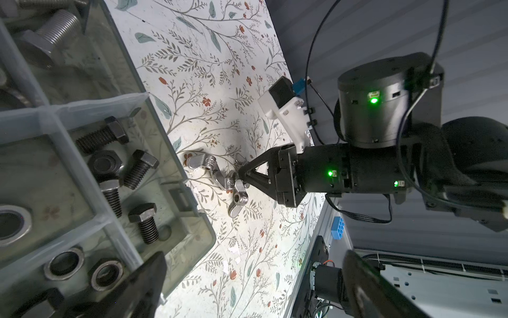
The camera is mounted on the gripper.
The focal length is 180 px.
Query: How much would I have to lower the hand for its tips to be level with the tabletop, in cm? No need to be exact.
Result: 14 cm
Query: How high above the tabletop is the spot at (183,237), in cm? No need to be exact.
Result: 0 cm
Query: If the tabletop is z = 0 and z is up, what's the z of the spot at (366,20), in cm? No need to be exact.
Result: 19 cm
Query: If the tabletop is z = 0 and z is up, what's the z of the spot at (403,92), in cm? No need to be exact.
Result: 22 cm
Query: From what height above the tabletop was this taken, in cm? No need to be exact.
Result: 21 cm
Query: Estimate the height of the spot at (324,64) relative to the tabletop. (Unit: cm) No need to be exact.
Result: 8 cm
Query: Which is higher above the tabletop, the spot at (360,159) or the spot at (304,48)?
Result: the spot at (360,159)
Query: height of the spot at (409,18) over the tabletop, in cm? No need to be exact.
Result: 27 cm
